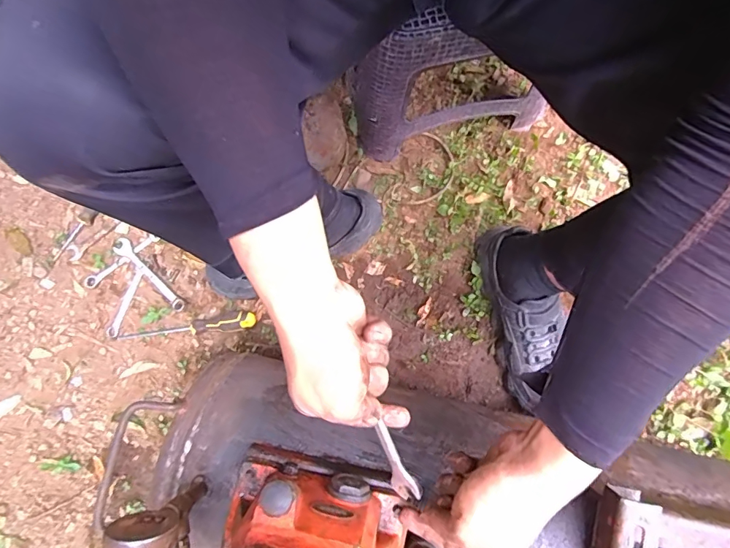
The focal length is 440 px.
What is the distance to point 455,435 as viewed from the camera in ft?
1.512

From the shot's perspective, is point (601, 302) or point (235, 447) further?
point (235, 447)

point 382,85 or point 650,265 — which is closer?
point 650,265

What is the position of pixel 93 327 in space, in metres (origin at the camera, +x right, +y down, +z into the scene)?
(-0.457, 0.090, 0.734)

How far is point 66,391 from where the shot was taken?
2.345 feet

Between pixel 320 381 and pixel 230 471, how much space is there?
0.217m

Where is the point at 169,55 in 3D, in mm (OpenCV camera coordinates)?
(-101, -113, 225)

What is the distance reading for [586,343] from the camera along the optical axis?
0.287 metres

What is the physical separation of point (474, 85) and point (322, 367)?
0.667 metres

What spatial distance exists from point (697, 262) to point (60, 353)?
33.73 inches

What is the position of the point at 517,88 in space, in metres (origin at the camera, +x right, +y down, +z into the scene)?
(0.270, -0.328, 0.773)

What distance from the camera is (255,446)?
1.415ft

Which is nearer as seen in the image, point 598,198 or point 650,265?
point 650,265

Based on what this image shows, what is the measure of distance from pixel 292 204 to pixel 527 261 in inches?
16.27

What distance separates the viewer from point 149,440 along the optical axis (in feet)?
2.315

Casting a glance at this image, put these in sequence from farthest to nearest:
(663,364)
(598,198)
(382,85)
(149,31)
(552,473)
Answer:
1. (598,198)
2. (382,85)
3. (552,473)
4. (663,364)
5. (149,31)

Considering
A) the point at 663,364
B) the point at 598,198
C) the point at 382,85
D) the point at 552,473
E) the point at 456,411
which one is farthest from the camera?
the point at 598,198

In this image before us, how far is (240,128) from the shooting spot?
0.243 metres

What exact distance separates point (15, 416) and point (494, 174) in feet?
2.896

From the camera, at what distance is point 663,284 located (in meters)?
0.253

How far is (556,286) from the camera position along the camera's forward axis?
0.569m

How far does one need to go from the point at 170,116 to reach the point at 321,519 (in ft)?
0.954

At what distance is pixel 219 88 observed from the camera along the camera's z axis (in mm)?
232
